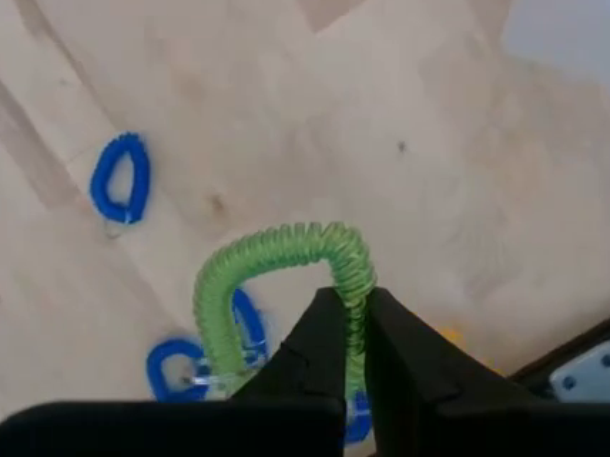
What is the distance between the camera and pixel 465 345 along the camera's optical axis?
0.35 metres

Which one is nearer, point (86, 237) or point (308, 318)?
point (308, 318)

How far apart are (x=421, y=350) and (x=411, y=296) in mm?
273

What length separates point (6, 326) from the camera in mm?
330

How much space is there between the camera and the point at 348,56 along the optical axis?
1.000 feet

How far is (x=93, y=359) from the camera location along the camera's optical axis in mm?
337

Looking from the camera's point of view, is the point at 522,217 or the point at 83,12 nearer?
the point at 83,12

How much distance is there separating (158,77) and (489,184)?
0.778 feet

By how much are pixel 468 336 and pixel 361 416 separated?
0.10 m

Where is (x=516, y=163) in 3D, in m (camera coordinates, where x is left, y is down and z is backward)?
(-0.148, -0.046, -0.322)

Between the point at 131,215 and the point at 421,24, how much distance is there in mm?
230

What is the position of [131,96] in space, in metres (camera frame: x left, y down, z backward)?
(0.115, -0.088, -0.304)

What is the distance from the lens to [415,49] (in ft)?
1.00

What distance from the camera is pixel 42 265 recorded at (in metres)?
0.32

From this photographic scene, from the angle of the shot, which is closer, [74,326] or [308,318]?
[308,318]

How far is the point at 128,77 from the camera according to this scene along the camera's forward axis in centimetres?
30.1

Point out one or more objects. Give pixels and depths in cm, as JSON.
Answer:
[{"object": "green spring keychain", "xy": [221, 299], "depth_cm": 11.9}]

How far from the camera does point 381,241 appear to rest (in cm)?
32.9
